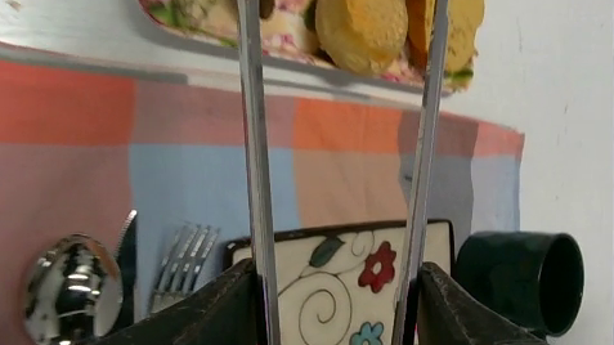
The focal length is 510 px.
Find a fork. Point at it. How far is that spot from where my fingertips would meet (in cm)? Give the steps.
Where the fingertips would meet: pixel (337, 271), depth ≈ 14.9 cm
Fork: pixel (183, 260), depth ≈ 27.5 cm
Forward = object depth - fingertip depth = 27.5 - 14.9 = 12.6 cm
Right of the fingertips ≈ -8.9 cm
Down from the fingertips ≈ 0.8 cm
Straight-line distance = √(forward² + right² + down²) = √(12.6² + (-8.9)² + 0.8²) = 15.4 cm
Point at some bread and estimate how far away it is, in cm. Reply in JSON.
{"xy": [361, 19], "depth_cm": 31.2}
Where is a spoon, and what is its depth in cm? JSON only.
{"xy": [75, 283], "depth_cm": 22.3}
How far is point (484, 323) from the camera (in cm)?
9.4
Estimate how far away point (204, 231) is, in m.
0.28
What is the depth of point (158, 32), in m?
0.27
